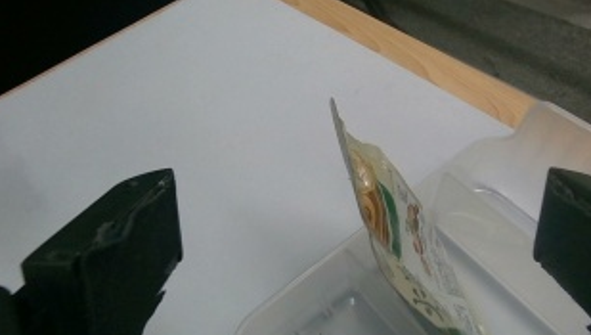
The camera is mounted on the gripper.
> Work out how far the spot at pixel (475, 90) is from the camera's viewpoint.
roughly 39.3cm
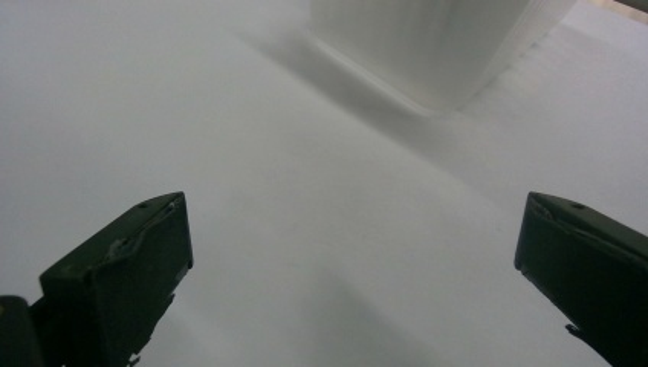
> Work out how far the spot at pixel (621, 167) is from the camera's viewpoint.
roughly 21.5cm
